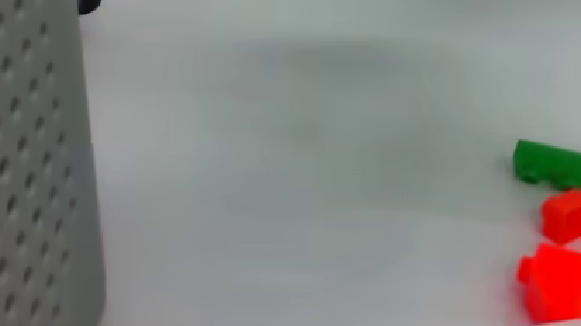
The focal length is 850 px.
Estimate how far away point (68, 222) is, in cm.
22.5
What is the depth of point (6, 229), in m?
0.190
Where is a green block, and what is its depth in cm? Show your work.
Position in the image: (564, 169)
Edges: (550, 184), (558, 147)
Apparent span = √((558 - 550)² + (184 - 147)²) = 38 px
Real span ≈ 1.5 cm
Distance from the camera = focal length × real span / apparent span = 850 × 1.5 / 38 = 33.6 cm
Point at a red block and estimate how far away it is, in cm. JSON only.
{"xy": [559, 276], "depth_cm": 28.1}
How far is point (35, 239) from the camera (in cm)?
20.5
